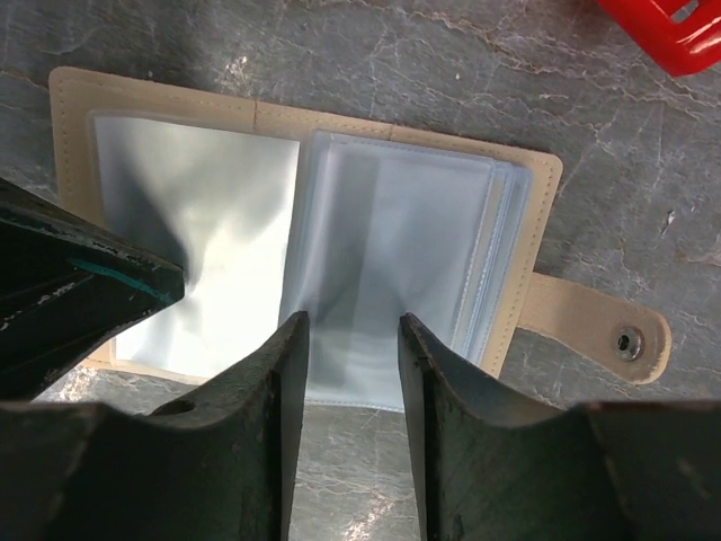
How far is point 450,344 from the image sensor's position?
6.23 inches

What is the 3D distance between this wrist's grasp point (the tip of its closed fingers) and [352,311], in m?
0.005

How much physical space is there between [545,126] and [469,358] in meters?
0.084

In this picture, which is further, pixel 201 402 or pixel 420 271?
pixel 420 271

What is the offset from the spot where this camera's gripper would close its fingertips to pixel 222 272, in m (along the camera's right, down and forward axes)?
(-0.044, -0.018, 0.002)

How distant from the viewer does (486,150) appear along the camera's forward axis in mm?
146

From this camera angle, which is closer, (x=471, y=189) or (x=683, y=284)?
(x=471, y=189)

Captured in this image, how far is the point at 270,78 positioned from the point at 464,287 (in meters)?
0.093

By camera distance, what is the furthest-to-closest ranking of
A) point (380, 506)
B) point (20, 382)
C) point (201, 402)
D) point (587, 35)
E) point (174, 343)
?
point (380, 506)
point (174, 343)
point (587, 35)
point (20, 382)
point (201, 402)

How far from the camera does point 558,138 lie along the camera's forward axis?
146mm

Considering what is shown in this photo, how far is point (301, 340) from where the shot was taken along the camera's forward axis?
5.11 inches

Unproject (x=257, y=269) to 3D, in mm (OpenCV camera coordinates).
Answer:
(-35, -1, 151)

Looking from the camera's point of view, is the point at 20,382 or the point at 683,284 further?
the point at 683,284

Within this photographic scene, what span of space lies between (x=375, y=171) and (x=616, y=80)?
0.275 feet

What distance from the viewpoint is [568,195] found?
0.502 feet

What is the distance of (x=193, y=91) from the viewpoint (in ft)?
0.450

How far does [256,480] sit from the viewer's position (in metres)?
0.073

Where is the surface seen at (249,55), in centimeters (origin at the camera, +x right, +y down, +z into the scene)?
(-3.4, -6.7, 13.6)

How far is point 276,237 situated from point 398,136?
5.2cm

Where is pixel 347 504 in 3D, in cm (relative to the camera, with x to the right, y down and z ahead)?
(-0.5, 10.1, 19.2)

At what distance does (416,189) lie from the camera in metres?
0.140

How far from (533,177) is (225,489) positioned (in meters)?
0.130

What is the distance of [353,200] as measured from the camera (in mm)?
141

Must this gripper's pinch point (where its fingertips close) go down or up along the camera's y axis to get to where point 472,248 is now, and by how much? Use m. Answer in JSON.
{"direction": "up", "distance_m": 0.026}

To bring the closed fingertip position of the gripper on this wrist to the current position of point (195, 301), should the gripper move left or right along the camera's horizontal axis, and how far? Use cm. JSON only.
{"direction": "left", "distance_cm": 5.5}

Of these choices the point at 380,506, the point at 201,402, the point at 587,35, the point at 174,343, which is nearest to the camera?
the point at 201,402

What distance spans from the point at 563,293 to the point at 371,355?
0.071 metres
